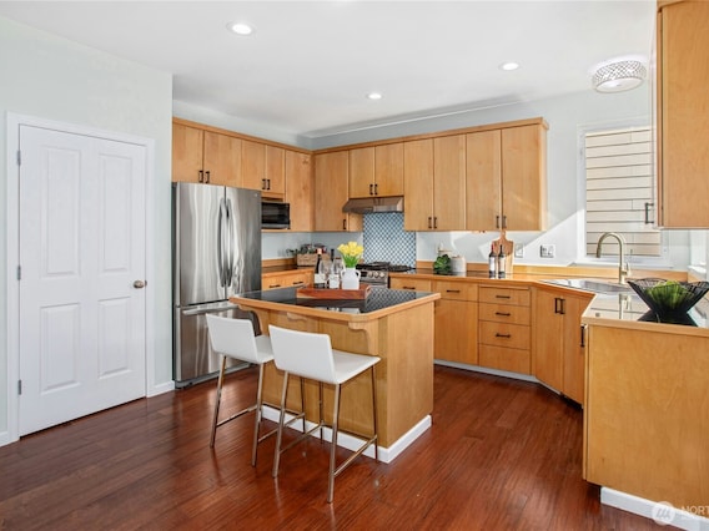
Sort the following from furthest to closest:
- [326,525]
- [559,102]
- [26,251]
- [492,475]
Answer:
[559,102], [26,251], [492,475], [326,525]

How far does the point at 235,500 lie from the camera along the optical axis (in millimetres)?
2089

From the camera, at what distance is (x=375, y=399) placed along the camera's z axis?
2.40 metres

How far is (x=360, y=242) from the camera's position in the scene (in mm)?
5500

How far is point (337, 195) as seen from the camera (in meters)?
5.31

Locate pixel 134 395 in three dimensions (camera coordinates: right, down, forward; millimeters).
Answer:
(-1757, 1043, 3405)

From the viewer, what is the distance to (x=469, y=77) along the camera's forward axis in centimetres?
358

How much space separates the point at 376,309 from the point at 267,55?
2191 mm

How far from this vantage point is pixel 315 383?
275cm

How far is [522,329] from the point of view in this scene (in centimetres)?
374

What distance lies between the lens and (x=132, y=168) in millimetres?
3346

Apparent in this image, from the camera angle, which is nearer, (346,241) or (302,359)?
(302,359)

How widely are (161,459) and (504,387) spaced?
8.92 ft

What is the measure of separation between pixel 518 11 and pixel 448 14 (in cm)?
42

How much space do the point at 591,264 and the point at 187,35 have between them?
385 centimetres

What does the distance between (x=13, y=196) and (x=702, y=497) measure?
159 inches

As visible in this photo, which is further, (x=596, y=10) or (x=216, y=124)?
(x=216, y=124)

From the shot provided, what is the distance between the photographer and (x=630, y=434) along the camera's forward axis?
1925 mm

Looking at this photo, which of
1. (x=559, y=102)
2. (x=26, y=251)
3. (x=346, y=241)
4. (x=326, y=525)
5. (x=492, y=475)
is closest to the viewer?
(x=326, y=525)

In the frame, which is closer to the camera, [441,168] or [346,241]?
[441,168]

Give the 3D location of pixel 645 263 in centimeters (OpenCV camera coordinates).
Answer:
(257, -2, 361)

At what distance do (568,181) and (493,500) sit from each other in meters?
3.10

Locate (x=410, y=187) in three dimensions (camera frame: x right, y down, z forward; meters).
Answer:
(0.63, -0.88, 4.69)
